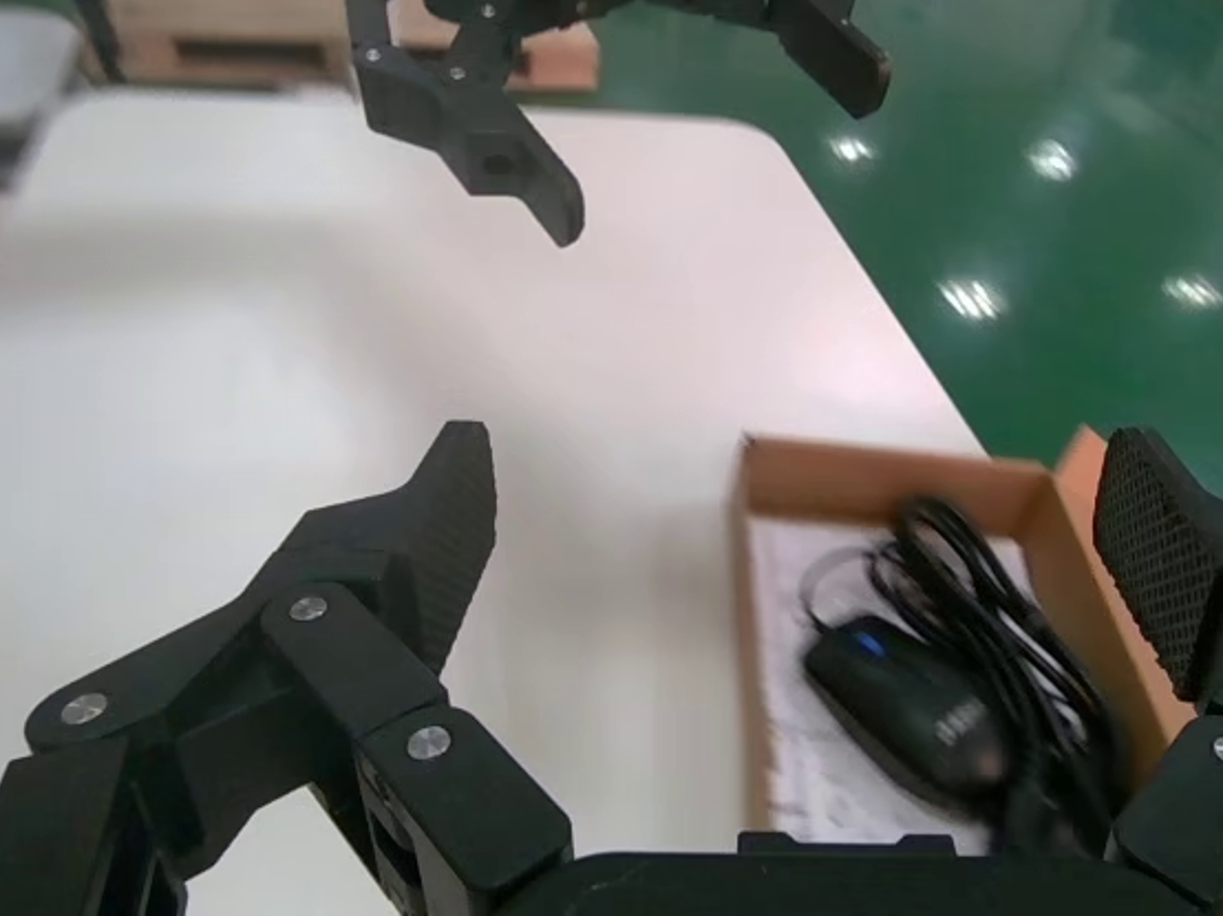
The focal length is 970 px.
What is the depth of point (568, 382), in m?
0.581
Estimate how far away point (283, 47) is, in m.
2.427
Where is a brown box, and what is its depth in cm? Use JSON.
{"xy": [804, 480], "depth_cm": 52.3}
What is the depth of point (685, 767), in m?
0.414
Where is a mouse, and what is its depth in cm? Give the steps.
Location: (910, 707)
Endpoints: (830, 627), (997, 794)
Span in pixels = sqrt((997 - 830)**2 + (794 - 627)**2) = 236 px
Physical span ~ 10.1 cm
Distance from the camera = focal length * physical span / span in pixels = 970 * 10.1 / 236 = 41.5 cm
